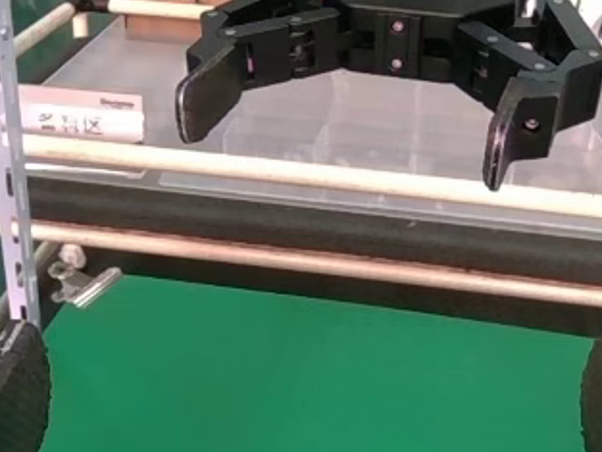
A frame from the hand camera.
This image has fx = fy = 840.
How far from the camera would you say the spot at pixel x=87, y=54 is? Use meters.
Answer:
That's 1.40 meters.
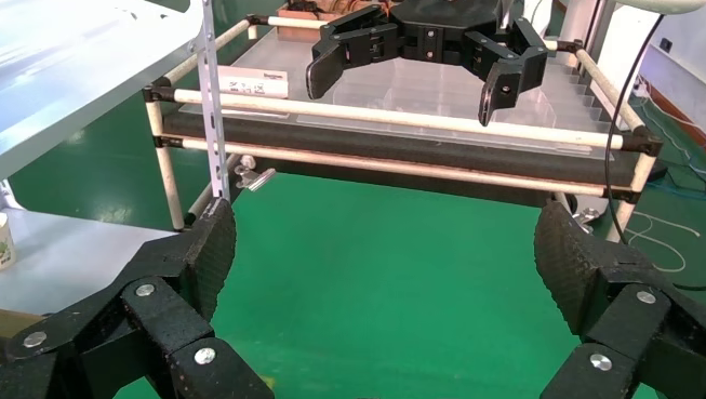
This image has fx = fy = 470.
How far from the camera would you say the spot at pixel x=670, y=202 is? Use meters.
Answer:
That's 2.18 meters.
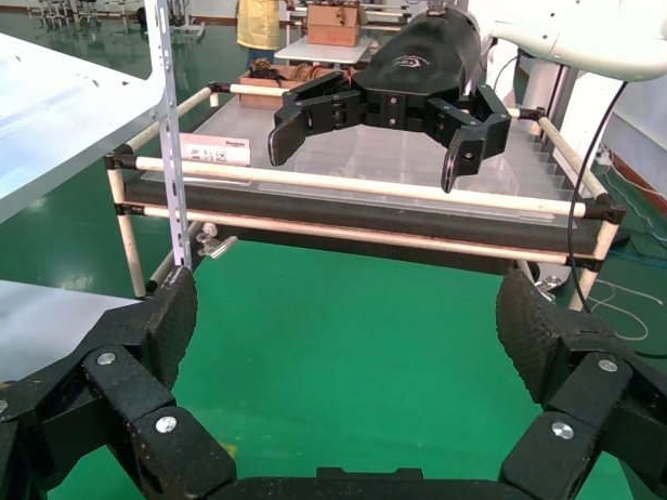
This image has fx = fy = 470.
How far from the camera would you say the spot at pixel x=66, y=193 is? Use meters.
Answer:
That's 2.70 meters.
